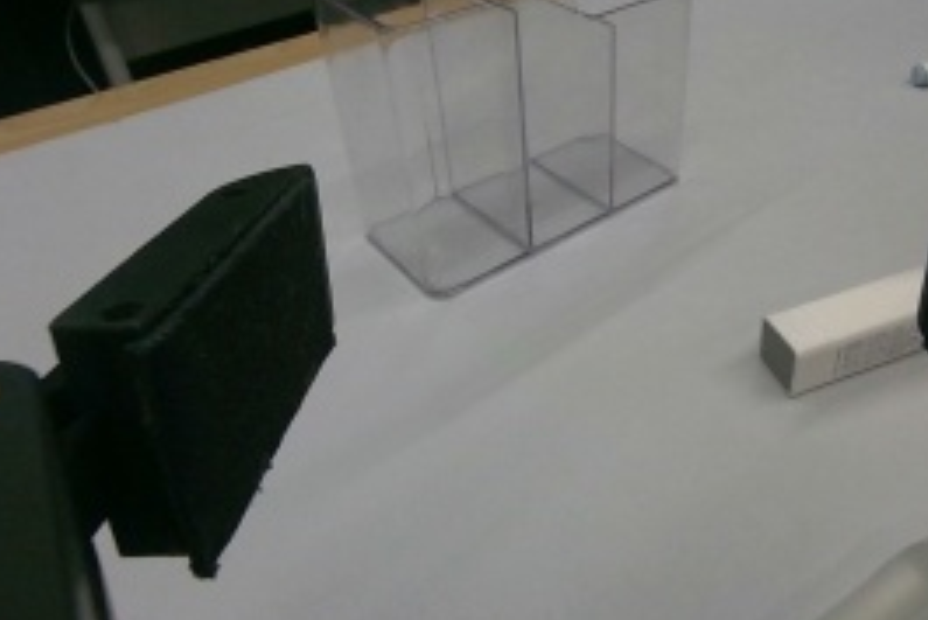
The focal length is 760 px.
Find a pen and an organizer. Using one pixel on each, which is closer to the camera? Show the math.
Pen: at (880, 611), depth ≈ 17.8 cm
Organizer: at (509, 40), depth ≈ 24.1 cm
Compare the depths: 17.8 < 24.1
Closer to the camera: pen
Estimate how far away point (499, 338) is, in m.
0.26
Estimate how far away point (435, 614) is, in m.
0.18
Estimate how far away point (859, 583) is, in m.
0.18
